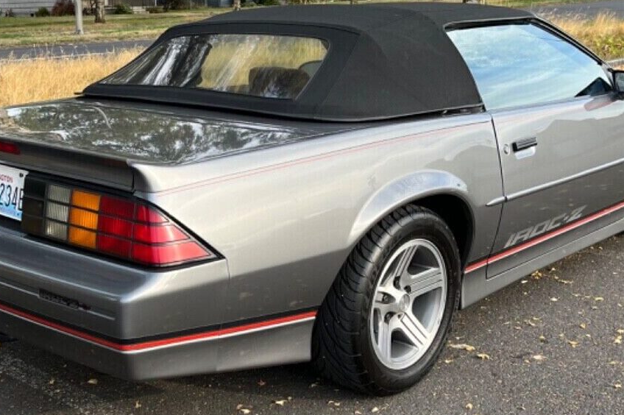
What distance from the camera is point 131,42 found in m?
23.8

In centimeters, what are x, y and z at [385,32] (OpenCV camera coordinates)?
(31, -75, 366)

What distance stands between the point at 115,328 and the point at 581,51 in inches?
121

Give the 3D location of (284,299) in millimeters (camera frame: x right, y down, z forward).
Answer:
(-95, 316, 2924)

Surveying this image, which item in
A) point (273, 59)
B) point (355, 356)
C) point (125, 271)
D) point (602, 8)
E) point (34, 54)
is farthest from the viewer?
point (602, 8)

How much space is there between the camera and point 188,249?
2622mm

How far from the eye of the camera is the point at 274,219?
9.23 ft

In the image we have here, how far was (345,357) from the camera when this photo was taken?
10.3 feet

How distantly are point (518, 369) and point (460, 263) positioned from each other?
20.3 inches

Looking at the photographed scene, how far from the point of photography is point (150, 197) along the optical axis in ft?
8.47

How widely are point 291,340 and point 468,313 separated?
4.84 ft

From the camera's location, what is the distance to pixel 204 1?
60.7 metres

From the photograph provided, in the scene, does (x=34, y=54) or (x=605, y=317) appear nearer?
(x=605, y=317)

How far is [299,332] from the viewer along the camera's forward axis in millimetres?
3048

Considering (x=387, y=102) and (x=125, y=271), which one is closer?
(x=125, y=271)

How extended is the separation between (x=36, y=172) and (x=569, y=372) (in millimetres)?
2275

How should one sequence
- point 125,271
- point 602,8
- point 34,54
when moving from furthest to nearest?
point 602,8, point 34,54, point 125,271

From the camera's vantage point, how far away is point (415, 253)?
3.40 m

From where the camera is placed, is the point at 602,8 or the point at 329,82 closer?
the point at 329,82

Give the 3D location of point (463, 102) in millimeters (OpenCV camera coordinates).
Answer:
(650, -451, 3672)

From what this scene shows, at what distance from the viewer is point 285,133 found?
10.3 feet

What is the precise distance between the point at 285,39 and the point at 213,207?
4.42ft

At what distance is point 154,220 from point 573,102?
96.6 inches
